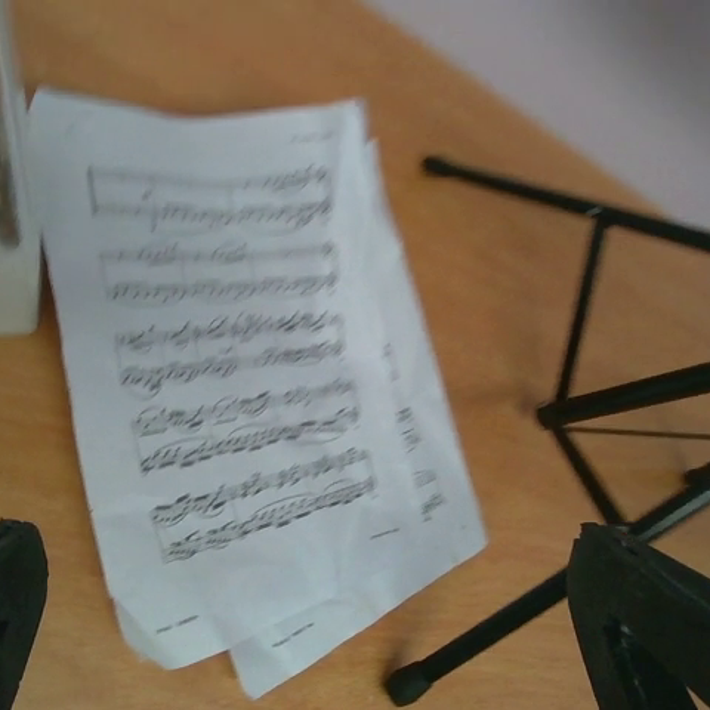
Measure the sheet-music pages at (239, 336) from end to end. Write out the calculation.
True size ≈ 32.3 cm
Endpoints: (185, 118), (320, 657)
Size in pixels = √((320 − 185)² + (657 − 118)²) = 556 px
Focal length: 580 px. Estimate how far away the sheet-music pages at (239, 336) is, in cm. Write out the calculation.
Depth = focal length × true size / size in pixels = 580 × 32.3 / 556 = 33.7 cm
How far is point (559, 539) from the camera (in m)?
0.450
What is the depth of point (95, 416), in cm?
29.0
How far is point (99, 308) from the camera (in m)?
0.300
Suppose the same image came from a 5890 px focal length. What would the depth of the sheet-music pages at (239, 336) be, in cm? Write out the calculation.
Depth = focal length × true size / size in pixels = 5890 × 32.3 / 556 = 342.2 cm
